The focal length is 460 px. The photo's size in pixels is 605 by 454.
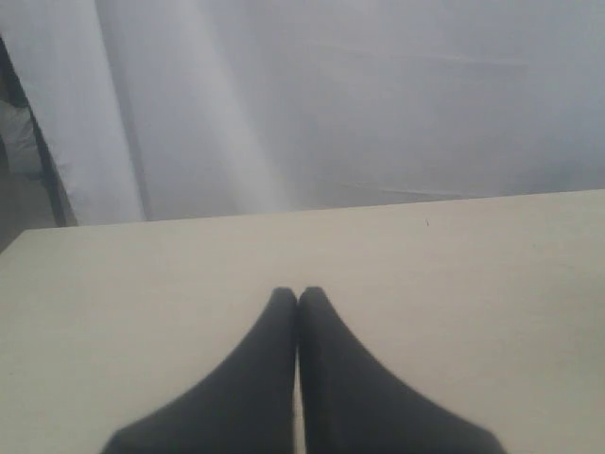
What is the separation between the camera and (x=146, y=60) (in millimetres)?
797

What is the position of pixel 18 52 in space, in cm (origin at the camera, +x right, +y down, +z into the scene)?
(-44.7, -24.3, 74.5)

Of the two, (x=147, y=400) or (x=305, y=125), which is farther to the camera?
(x=305, y=125)

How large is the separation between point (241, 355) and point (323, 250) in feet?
1.724

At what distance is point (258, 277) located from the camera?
552mm

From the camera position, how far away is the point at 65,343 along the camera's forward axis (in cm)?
46.3

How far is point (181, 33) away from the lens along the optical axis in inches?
30.99

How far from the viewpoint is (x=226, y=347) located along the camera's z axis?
48.5 cm

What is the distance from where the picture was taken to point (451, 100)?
2.858ft

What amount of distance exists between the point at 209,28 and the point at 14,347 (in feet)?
1.855

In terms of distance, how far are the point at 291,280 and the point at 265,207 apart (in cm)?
40.1

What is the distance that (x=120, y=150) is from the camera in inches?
32.67

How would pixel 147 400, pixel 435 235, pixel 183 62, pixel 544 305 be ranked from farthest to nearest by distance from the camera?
pixel 183 62, pixel 435 235, pixel 544 305, pixel 147 400

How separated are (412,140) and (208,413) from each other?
2.901 ft

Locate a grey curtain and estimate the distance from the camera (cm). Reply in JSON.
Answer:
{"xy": [331, 105], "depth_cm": 86.4}

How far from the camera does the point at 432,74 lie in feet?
2.781

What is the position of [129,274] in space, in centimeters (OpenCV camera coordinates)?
(-21.0, 8.5, 57.5)
